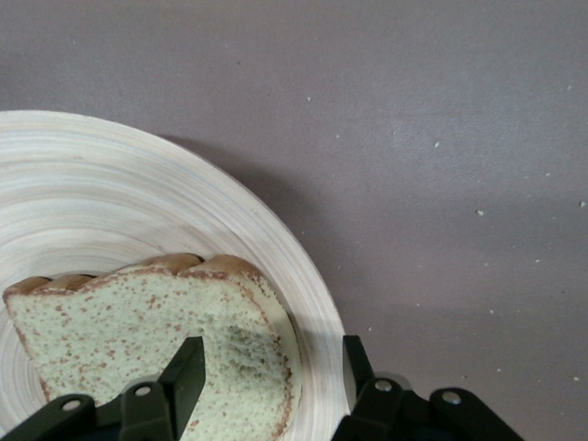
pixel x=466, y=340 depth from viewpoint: 20.9cm
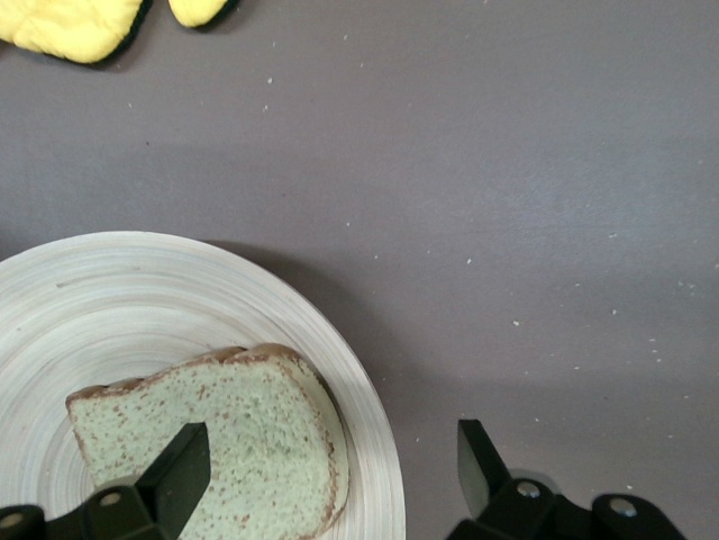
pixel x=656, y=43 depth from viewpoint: 23.8cm
